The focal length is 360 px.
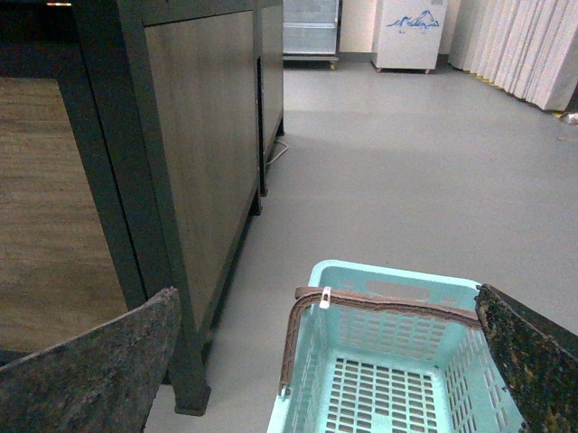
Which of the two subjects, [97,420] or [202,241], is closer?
[97,420]

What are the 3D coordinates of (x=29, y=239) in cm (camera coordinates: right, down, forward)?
(-33.1, 2.4, 45.6)

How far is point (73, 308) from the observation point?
51.6 centimetres

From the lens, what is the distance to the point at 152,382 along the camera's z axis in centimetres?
8.6

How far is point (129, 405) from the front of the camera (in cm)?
7.8

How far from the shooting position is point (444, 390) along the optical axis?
622 millimetres

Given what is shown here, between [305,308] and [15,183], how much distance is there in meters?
0.37

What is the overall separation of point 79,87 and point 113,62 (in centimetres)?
4.5

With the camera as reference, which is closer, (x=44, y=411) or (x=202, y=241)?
(x=44, y=411)

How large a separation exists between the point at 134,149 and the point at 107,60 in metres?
0.08

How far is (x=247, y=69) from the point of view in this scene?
2.822 feet

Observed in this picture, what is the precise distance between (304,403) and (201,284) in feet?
0.77

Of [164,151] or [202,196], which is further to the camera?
[202,196]

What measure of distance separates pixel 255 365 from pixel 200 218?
306 mm

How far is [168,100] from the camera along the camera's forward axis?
415mm

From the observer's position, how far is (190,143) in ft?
1.63

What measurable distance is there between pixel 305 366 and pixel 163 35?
45.5 cm

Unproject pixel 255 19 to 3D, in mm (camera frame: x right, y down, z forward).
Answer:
(-86, -519, 922)

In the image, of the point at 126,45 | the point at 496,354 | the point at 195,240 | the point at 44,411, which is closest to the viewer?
the point at 44,411

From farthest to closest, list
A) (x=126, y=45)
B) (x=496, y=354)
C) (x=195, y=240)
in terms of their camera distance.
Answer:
1. (x=195, y=240)
2. (x=126, y=45)
3. (x=496, y=354)

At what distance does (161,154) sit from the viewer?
0.40 m

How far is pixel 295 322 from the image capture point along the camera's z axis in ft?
1.37

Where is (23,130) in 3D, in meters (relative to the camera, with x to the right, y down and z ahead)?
(-0.280, -0.095, 0.376)
